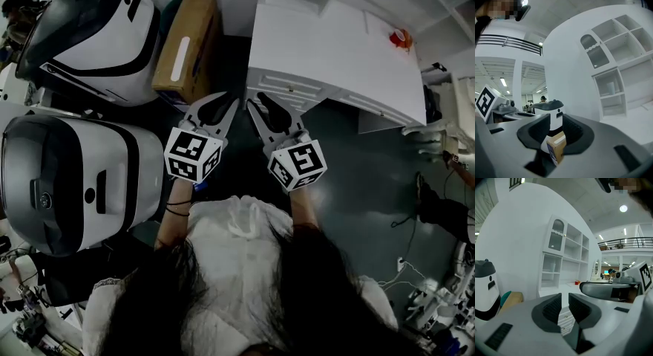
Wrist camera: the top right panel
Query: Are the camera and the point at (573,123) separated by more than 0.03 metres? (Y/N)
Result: Y
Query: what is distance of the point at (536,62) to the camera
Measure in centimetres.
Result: Approx. 158.5 centimetres
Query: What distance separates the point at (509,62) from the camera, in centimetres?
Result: Approx. 103.6 centimetres
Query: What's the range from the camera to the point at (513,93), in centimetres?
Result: Approx. 92.8 centimetres
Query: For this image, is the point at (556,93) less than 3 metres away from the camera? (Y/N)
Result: Y
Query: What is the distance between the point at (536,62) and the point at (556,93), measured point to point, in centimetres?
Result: Approx. 130.9 centimetres
